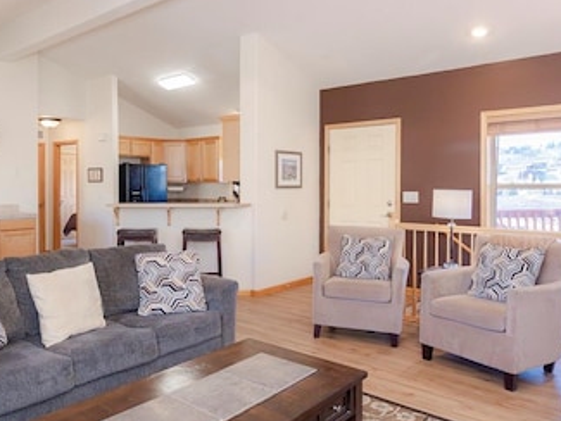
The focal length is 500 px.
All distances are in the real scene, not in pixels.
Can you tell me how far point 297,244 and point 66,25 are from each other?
370 cm

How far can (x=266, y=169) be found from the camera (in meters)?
5.71

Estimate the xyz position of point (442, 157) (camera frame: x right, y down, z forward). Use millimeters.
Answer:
(1822, -627, 5913)

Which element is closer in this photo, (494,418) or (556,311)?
(494,418)

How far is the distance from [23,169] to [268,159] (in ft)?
11.3

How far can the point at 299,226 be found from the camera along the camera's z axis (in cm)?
636

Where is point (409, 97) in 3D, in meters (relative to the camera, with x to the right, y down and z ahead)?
(1.52, -1.37, 6.07)

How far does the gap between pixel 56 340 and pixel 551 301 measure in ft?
10.1

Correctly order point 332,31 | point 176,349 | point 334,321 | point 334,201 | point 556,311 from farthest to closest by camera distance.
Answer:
point 334,201 → point 332,31 → point 334,321 → point 556,311 → point 176,349

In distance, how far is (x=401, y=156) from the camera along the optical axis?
20.3 ft

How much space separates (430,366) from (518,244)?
1.12 metres

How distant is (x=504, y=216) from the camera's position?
5710mm

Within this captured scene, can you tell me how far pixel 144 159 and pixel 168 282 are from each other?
533 centimetres

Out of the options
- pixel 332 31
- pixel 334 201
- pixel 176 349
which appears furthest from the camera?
pixel 334 201

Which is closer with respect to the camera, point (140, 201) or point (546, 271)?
point (546, 271)

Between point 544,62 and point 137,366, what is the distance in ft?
16.1

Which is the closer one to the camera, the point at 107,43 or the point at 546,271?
the point at 546,271

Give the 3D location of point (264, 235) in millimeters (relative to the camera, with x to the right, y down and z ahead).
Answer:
(-204, 269, 5716)

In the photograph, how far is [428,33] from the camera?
5049mm

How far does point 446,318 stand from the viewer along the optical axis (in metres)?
3.73

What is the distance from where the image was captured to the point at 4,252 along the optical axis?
575 cm

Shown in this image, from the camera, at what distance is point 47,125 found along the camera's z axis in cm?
750

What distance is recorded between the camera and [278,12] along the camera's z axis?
194 inches
